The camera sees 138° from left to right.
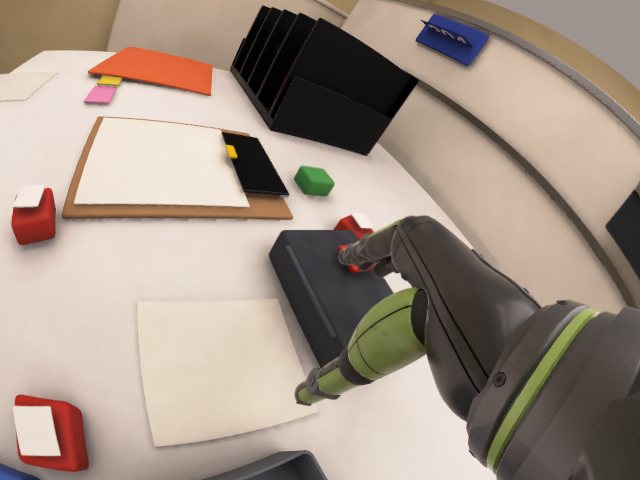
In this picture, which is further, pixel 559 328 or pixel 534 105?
pixel 534 105

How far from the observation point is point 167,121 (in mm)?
409

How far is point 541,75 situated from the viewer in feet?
1.86

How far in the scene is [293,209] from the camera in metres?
0.42

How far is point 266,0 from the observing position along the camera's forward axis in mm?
1163

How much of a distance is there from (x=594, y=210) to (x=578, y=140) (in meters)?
0.23

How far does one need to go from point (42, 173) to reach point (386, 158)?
989 mm

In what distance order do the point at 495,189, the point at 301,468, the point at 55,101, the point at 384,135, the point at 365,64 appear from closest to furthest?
the point at 301,468 < the point at 55,101 < the point at 365,64 < the point at 495,189 < the point at 384,135

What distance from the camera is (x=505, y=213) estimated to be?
2.457 feet

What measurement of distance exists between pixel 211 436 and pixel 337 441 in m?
0.12

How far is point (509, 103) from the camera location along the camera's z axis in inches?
27.03

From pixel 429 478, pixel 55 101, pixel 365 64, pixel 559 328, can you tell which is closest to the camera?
pixel 559 328

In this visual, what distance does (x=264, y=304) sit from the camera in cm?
27.1

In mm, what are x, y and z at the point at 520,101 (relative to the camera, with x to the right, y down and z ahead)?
(699, -483, 653)

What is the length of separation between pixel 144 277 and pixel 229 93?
66.3 centimetres

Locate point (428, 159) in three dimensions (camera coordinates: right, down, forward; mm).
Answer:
(435, -323, 974)

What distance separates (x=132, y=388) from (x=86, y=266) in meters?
0.13

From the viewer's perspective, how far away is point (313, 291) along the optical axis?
0.842 feet

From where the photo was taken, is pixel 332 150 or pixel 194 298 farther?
pixel 332 150

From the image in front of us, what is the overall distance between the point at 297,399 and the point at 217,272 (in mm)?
171

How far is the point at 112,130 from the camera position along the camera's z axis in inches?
12.27

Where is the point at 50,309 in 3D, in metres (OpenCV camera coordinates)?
(-0.237, 0.061, 0.141)

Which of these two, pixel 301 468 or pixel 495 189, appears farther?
pixel 495 189
